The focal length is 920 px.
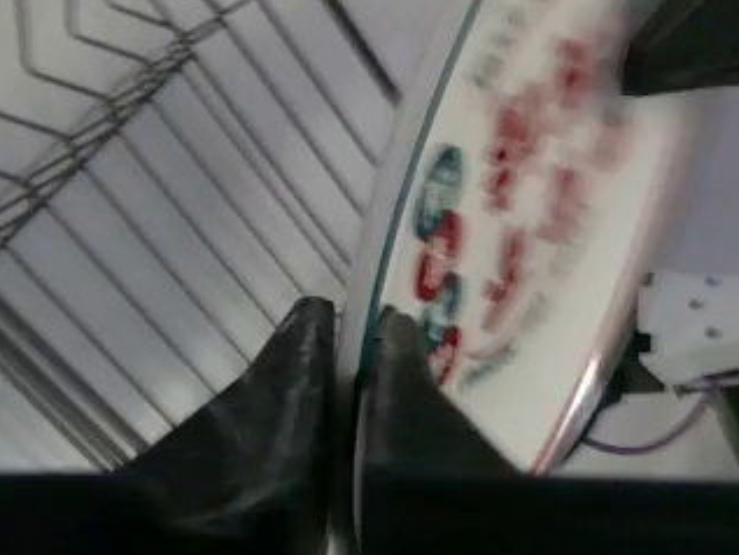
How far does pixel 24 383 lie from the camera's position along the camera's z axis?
0.408 metres

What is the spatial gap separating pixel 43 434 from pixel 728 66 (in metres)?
0.337

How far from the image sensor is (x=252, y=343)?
523mm

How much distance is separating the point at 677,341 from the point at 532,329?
400mm

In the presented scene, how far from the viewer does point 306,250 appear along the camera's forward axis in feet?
1.882

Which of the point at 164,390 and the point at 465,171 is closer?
the point at 465,171

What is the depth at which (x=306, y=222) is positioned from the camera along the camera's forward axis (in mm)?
579

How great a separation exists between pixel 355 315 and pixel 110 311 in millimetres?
354

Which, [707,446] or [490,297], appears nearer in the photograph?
[490,297]

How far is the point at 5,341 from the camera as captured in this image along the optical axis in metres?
0.404

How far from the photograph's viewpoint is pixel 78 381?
1.411 ft

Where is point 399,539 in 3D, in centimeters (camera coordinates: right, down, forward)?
(0.1, 1.0, 3.6)

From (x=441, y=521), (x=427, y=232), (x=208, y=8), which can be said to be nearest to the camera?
(x=441, y=521)

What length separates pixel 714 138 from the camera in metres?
0.821

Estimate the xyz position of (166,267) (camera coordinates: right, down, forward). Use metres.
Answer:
(-0.111, -0.006, 0.483)

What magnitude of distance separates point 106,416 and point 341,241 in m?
0.217

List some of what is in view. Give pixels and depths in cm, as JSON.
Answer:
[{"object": "tilted plate", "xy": [555, 159], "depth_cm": 19.8}]

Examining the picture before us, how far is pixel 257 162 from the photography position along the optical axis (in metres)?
0.553
